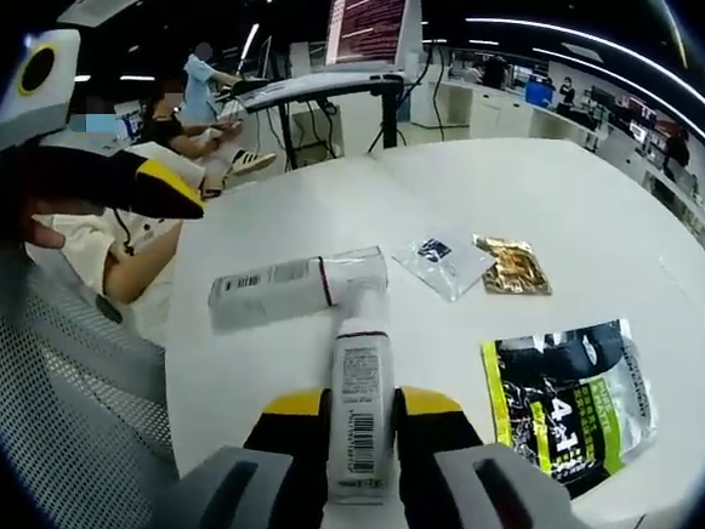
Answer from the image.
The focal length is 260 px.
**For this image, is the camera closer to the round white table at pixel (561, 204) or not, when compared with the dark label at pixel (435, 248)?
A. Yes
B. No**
B

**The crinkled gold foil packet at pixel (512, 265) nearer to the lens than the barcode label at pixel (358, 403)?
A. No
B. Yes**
A

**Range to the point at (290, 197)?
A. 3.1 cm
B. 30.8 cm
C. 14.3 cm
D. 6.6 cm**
B

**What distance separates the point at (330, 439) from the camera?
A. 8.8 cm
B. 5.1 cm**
A

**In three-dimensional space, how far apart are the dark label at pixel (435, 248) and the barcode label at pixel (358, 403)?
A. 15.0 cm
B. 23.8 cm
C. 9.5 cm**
A

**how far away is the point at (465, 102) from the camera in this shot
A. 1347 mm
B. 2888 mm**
B

